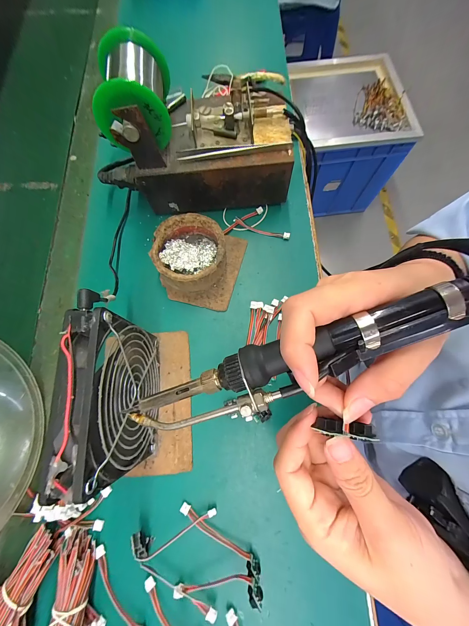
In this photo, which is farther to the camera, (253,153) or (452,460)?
(253,153)

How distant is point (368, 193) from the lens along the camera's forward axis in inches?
43.73

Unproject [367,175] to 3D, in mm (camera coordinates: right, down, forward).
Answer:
(543, -561, 999)

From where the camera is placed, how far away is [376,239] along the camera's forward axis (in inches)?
55.68

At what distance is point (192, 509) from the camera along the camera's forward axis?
0.778 feet

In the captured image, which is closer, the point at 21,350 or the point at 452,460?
the point at 452,460

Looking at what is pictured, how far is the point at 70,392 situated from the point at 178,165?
24.8 centimetres

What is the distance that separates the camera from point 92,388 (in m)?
0.156

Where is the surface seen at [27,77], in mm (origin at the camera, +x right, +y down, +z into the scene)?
(-376, -429, 446)

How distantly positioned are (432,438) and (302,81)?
118.5 centimetres

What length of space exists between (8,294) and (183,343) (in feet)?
0.792

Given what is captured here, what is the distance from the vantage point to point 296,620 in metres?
0.214

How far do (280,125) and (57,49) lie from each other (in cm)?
49.4

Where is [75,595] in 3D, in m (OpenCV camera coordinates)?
(-0.134, 0.237, 0.206)

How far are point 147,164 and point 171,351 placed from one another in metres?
0.207

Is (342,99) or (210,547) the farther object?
(342,99)

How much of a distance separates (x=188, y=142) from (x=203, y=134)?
0.066ft

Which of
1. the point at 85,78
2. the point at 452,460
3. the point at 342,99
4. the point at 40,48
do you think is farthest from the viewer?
the point at 342,99

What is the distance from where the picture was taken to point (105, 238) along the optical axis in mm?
324

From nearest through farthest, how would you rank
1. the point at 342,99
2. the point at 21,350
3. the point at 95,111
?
the point at 95,111 → the point at 21,350 → the point at 342,99

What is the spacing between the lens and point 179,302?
0.299 metres

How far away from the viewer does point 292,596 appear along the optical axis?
21.8cm

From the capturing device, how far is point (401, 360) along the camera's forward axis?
4.72 inches
